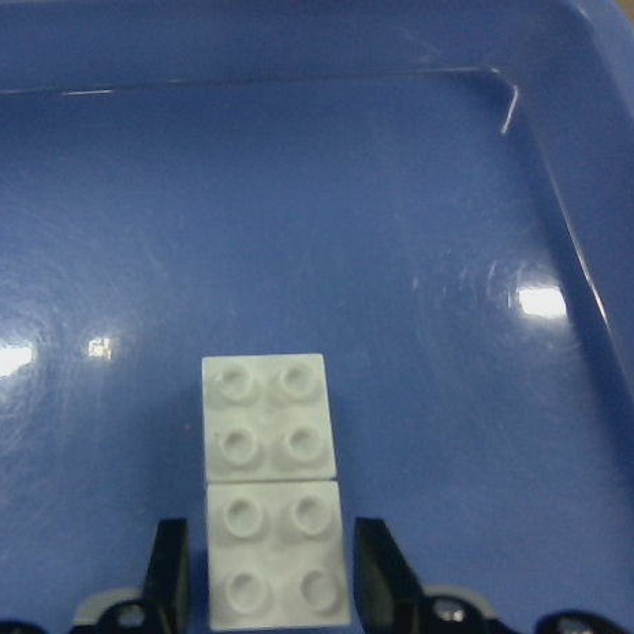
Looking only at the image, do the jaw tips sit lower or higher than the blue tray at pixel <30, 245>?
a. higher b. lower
b.
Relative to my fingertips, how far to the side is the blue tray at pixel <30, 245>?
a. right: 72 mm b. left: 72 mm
b.
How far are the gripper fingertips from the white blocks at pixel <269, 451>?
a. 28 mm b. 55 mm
a.
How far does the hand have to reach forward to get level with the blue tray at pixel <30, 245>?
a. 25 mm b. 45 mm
b.
